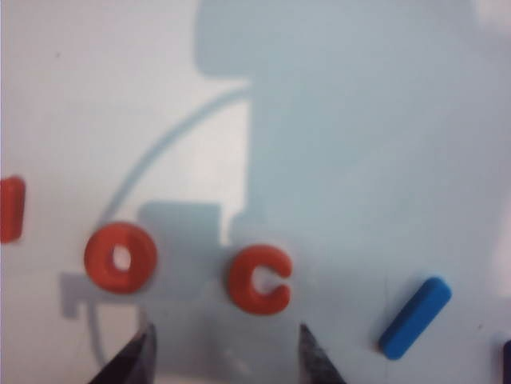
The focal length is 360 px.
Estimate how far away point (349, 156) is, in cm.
11.8
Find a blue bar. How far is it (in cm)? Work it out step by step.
Position in the image: (433, 295)
Edge pixels: (384, 353), (444, 282)
Size in the image = √((444 - 384)² + (353 - 282)²) = 93 px
Real size ≈ 3.2 cm
Distance = focal length × real size / size in the image = 360 × 3.2 / 93 = 12.4 cm
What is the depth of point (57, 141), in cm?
12.6
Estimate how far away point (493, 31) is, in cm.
10.7
